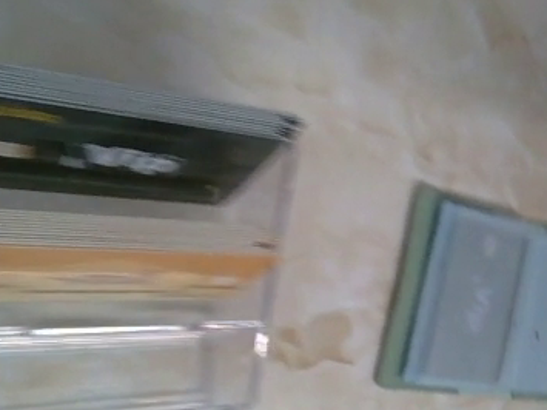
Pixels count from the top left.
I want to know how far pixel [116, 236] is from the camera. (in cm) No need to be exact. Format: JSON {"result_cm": 18}
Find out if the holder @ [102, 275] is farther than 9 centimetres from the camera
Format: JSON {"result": true}
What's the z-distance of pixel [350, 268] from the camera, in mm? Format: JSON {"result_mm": 291}
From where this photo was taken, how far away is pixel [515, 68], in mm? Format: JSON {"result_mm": 336}
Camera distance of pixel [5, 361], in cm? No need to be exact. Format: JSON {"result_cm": 22}
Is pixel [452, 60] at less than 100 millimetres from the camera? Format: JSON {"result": false}
